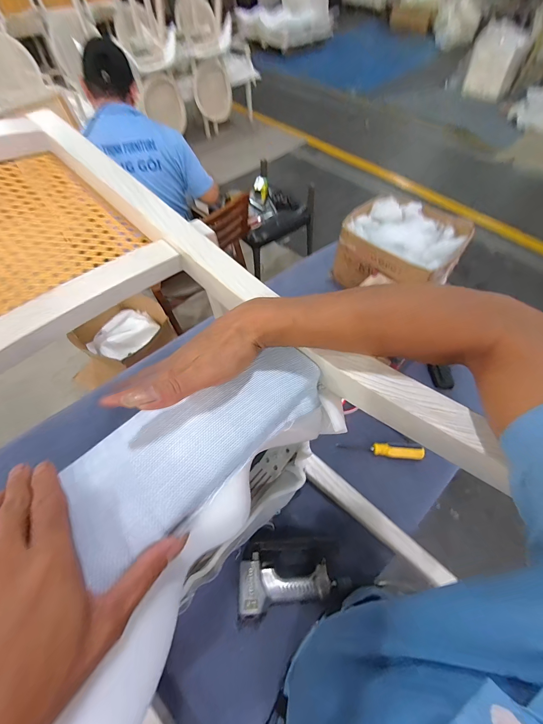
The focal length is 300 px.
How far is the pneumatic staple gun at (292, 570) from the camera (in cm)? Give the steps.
Endpoints: (238, 585), (335, 585)
True span ~ 18.9 cm
Span in the image = 335 - 238 = 97 px
Depth = focal length * true span / span in the image = 300 * 18.9 / 97 = 58.5 cm
